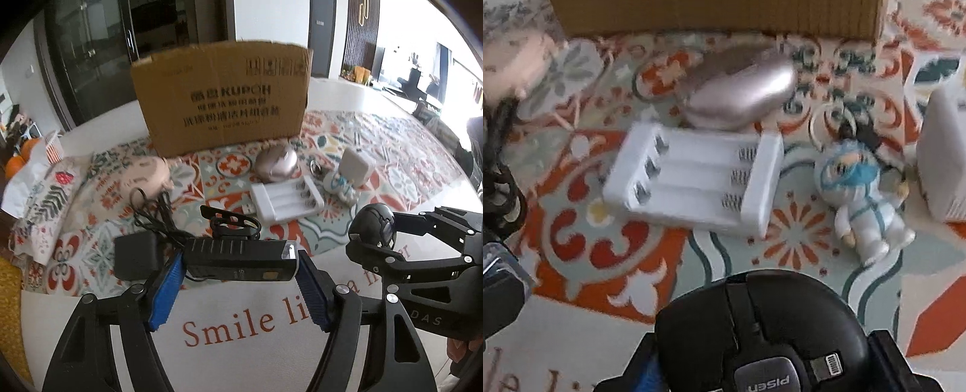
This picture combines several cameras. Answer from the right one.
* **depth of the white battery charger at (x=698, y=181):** 18.8 centimetres
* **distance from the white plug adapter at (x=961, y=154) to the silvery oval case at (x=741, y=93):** 10.1 centimetres
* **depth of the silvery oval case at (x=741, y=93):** 19.0 centimetres
